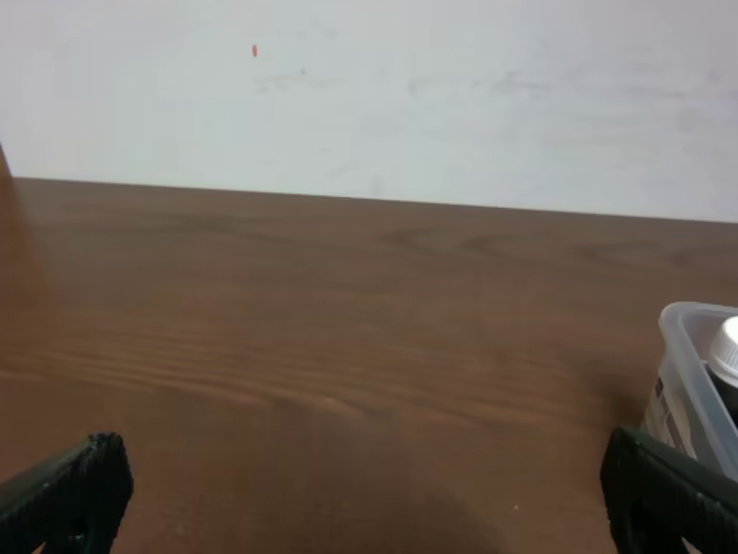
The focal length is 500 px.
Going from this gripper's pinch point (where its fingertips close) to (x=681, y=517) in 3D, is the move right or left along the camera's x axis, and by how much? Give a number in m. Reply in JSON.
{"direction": "right", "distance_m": 0.049}

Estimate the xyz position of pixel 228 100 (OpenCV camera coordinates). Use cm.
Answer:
(-16.4, -20.5, 57.9)

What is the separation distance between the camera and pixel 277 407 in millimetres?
327

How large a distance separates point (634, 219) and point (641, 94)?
142 mm

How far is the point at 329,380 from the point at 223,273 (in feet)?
0.580

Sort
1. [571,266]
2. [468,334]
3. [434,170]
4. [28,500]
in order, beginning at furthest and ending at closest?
[434,170], [571,266], [468,334], [28,500]

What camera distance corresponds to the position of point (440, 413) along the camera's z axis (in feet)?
1.076

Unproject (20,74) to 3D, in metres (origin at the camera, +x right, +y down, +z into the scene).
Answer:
(-0.420, -0.244, 0.587)

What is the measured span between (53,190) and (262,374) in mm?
465

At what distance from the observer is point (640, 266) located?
1.645ft

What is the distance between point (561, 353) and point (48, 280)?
44.8cm

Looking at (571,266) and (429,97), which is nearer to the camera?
(571,266)

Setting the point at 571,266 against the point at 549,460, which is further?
the point at 571,266

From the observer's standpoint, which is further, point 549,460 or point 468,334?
point 468,334

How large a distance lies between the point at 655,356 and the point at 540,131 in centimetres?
28.5

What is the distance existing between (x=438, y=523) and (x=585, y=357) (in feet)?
0.609

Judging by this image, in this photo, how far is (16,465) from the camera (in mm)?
280

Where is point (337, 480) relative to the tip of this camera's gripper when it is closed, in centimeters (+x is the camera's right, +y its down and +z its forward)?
(-1.5, 8.1, 18.6)

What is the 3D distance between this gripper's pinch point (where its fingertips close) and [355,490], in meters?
0.200

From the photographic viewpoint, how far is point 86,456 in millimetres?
81

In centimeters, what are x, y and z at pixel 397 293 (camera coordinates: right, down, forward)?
(2.5, 1.4, 44.7)

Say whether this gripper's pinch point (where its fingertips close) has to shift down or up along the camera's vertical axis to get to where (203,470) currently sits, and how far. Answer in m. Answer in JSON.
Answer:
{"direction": "down", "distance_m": 0.077}

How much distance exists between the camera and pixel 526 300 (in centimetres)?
44.4

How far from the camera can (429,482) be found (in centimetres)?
28.2

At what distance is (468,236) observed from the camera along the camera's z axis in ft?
1.793

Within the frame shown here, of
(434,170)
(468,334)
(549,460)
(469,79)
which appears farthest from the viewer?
(434,170)

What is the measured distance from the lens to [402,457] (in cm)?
29.6
